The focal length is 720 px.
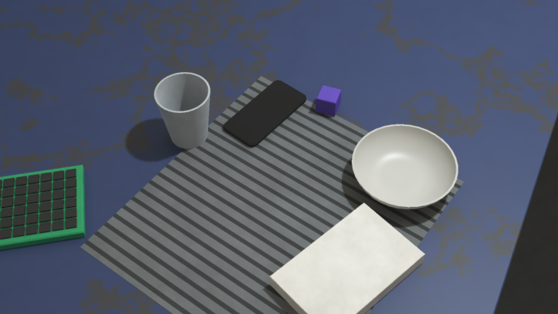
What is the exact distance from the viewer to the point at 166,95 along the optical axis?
115.5 centimetres

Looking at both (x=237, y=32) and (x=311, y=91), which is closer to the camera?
(x=311, y=91)

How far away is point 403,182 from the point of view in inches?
44.35

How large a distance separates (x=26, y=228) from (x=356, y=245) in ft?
1.589

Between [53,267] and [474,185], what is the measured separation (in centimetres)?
64.4

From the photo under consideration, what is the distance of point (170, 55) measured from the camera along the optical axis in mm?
1321

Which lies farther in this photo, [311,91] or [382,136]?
[311,91]

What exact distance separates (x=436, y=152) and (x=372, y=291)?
273mm

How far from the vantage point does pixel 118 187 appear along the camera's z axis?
44.57 inches

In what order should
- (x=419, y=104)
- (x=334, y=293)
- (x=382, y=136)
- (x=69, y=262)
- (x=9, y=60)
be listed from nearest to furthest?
(x=334, y=293), (x=69, y=262), (x=382, y=136), (x=419, y=104), (x=9, y=60)

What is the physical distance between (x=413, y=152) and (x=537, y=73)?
1.001ft

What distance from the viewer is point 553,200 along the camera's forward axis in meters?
2.211

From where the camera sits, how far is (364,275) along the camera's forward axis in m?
1.001

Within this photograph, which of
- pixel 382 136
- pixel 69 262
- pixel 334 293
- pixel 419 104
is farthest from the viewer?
pixel 419 104

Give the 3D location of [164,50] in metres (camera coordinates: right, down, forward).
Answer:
(-0.210, -0.196, 1.329)

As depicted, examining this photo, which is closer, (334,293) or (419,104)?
(334,293)

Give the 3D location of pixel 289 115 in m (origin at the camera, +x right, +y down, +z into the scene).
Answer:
(0.017, -0.070, 1.218)

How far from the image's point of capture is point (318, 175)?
1.142 metres

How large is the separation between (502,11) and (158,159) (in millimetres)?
718

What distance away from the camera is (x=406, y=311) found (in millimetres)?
993

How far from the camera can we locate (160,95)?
44.84 inches

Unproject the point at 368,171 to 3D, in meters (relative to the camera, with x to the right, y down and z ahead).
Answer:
(0.141, 0.023, 1.134)

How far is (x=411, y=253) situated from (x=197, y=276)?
30.6 centimetres
